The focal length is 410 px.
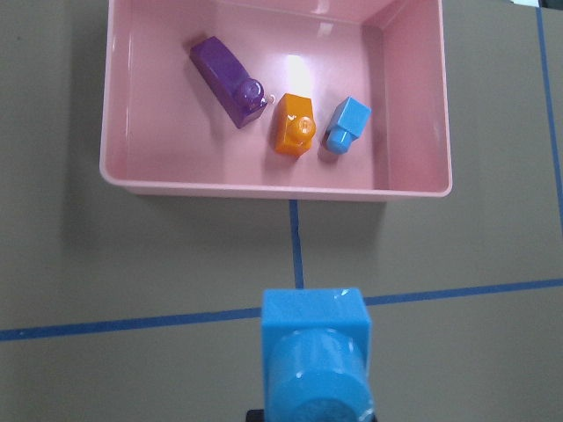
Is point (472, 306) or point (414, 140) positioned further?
point (472, 306)

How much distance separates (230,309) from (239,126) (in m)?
0.198

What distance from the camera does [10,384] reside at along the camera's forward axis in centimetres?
36.9

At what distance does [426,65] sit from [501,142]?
0.644ft

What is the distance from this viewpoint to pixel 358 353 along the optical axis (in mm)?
132

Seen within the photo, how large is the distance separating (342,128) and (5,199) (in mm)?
347

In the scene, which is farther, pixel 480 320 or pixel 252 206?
pixel 480 320

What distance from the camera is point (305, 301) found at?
0.470 ft

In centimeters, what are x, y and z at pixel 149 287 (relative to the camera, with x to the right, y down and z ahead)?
(-13.3, 7.5, 41.2)

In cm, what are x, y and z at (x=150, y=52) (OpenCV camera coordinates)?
(-14.0, -17.3, 43.8)

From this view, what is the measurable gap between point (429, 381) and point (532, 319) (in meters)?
0.174

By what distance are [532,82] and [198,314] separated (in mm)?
560

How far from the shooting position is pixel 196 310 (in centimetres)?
42.2

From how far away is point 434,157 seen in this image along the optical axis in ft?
1.400

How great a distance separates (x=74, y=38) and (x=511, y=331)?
0.618m

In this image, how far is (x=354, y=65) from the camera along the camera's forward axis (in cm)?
50.5

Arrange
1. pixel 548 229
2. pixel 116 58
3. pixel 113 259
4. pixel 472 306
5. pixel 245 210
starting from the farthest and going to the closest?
pixel 548 229, pixel 472 306, pixel 245 210, pixel 113 259, pixel 116 58

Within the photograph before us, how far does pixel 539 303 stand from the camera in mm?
544

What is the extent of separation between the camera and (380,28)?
52.0 cm

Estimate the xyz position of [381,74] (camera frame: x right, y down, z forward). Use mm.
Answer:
(125, -175, 514)

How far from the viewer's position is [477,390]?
50.1cm

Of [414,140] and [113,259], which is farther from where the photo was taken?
[414,140]

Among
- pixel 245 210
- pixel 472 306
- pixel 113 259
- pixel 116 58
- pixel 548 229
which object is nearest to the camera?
pixel 116 58
